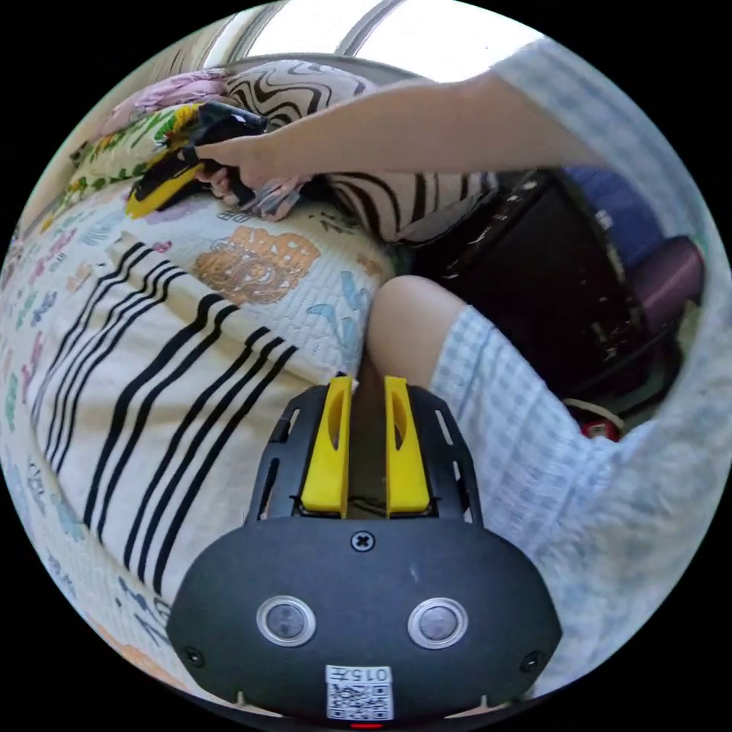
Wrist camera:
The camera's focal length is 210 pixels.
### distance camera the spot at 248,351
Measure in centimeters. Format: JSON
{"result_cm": 20.7}

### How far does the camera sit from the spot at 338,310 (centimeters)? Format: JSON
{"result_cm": 28.9}

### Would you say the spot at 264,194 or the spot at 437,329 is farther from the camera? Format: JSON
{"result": "spot at 264,194"}

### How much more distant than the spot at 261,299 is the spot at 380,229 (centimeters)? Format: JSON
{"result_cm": 9.7}

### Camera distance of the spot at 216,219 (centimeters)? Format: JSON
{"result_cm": 27.8}

